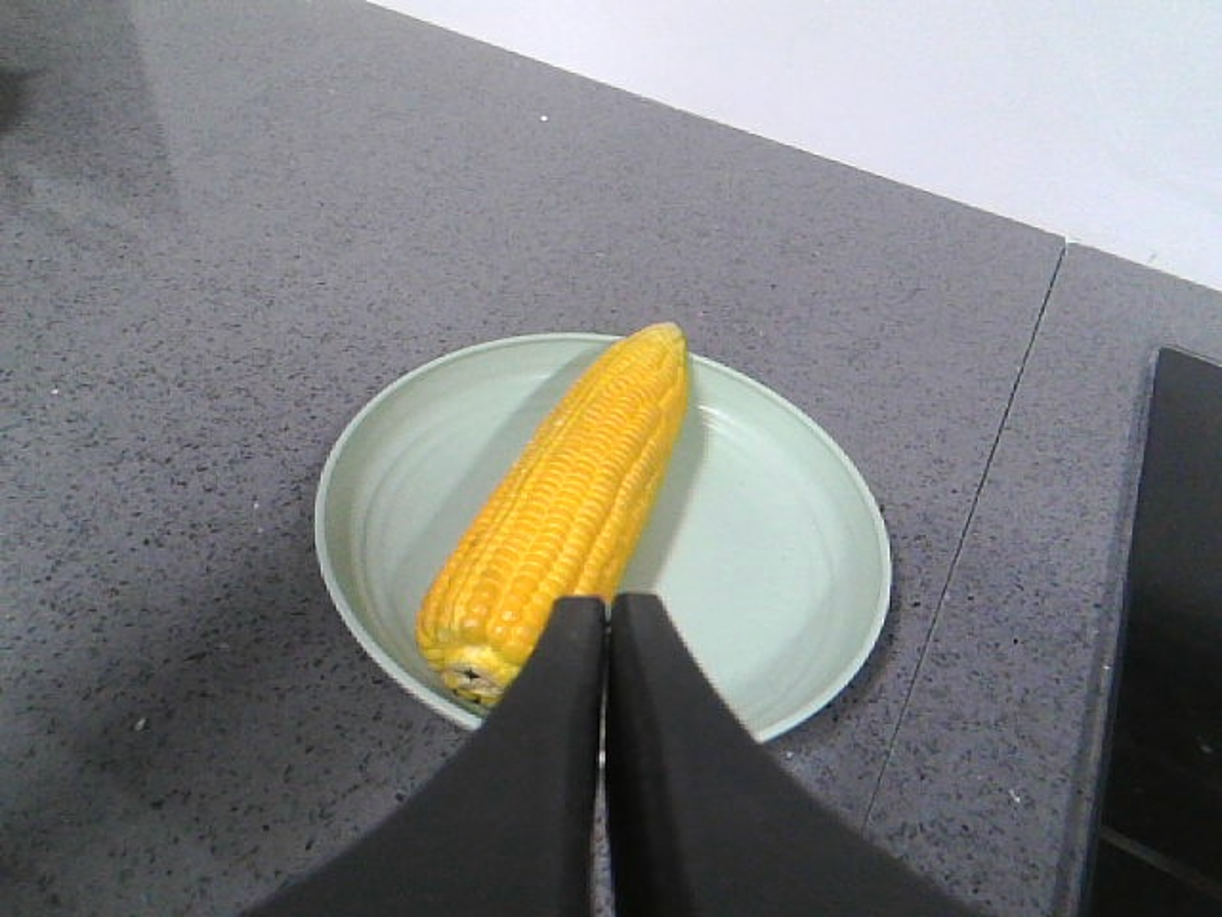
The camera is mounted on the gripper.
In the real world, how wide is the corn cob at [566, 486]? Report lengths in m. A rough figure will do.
Probably around 0.05m.
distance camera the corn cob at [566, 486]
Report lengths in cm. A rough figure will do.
I'd say 29cm.
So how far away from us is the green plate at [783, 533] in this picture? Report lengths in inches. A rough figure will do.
Somewhere near 13in.
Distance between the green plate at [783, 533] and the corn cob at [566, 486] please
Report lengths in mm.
approx 83mm
